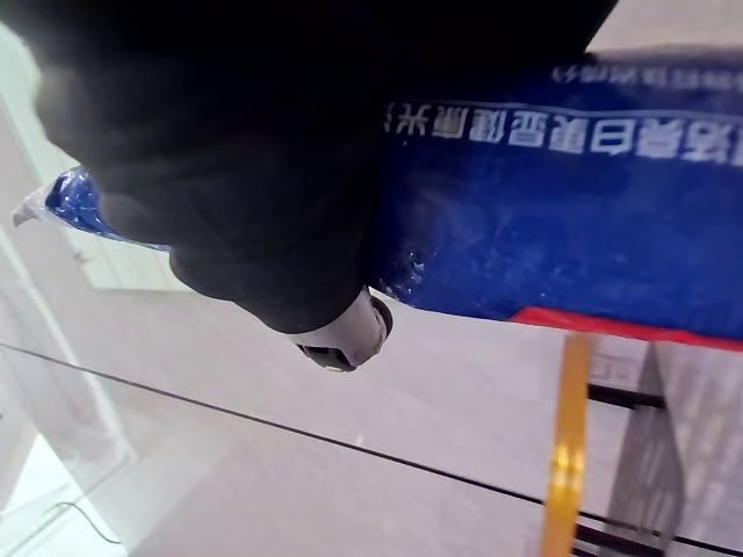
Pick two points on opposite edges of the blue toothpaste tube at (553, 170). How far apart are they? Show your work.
Real size ≈ 4.8 cm
Edge pixels: (553, 66), (553, 325)
Size in the image = 325 - 66 = 259 px
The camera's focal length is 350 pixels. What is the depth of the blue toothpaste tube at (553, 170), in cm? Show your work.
Distance from the camera = focal length × real size / size in the image = 350 × 4.8 / 259 = 6.5 cm
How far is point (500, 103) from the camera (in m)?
0.065
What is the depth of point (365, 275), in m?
0.083
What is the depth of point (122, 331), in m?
0.541
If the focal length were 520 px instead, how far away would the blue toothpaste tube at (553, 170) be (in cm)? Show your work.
Distance from the camera = focal length × real size / size in the image = 520 × 4.8 / 259 = 9.6 cm
